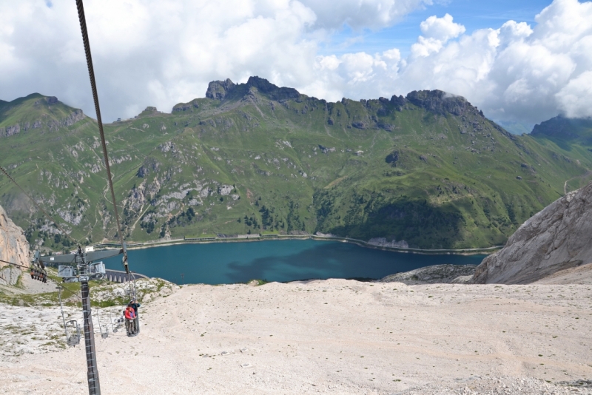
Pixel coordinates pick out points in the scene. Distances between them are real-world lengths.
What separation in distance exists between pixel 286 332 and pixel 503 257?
5250cm

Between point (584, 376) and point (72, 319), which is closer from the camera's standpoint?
point (584, 376)

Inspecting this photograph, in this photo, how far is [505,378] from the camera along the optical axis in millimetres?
28047

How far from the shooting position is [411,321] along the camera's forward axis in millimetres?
46438

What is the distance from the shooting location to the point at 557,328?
1556 inches

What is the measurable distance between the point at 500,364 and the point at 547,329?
949 cm

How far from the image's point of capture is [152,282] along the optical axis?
6962 centimetres

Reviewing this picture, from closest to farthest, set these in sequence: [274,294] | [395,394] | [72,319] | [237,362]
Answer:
[395,394] → [237,362] → [72,319] → [274,294]

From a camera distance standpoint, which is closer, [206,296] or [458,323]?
[458,323]

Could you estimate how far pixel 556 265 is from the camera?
6662cm

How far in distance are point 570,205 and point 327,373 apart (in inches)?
2369

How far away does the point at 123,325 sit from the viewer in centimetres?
5072

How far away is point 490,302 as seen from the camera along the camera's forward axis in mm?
49188

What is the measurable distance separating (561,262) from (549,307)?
25.7m

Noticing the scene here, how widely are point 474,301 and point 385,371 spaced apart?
2186cm

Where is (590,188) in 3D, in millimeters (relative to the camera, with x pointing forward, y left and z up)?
(70438, -50175, 1574)

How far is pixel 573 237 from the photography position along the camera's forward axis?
67000mm

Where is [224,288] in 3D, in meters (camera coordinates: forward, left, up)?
(69.31, 11.96, -15.18)

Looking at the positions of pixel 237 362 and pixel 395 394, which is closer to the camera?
pixel 395 394

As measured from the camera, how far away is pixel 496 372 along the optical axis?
3216 centimetres

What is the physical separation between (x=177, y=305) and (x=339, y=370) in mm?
31726

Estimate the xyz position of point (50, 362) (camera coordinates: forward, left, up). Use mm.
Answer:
(38125, 22592, -15232)

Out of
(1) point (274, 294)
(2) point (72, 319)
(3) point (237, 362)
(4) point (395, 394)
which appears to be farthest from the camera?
(1) point (274, 294)
